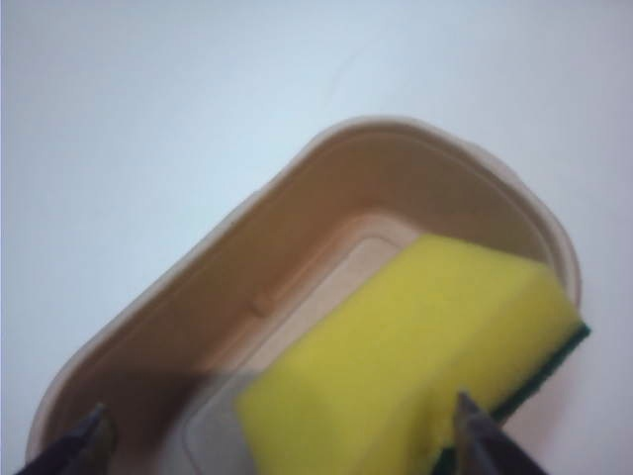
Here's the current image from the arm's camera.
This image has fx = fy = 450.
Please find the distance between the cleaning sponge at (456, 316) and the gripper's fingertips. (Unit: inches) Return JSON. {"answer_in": 2.7}
